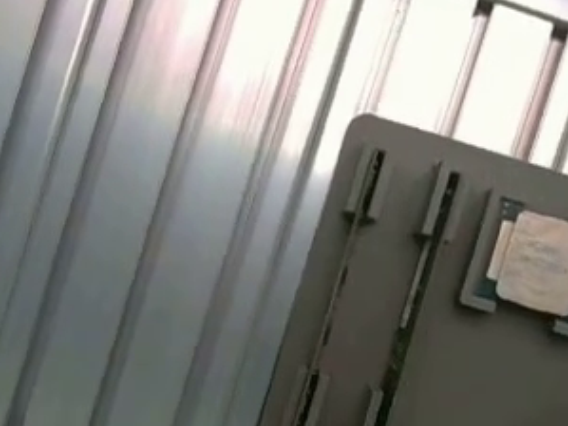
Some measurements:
- Tell me the distance from the camera to the tray at (470, 419).
- 353 millimeters
- how far the spot at (447, 232) from the tray at (470, 419)
- 95 millimeters
- For this image, determine the depth of the spot at (198, 8).
- 378 millimeters
- Checking: how far is the spot at (506, 65) from my camera right now?
- 374 millimeters
- Estimate the distance between the camera and the spot at (447, 232).
- 334 millimeters
- distance from camera to the spot at (411, 250)?
- 360 millimeters
- Estimate how far from the lens the spot at (515, 71) is.
- 374 millimeters
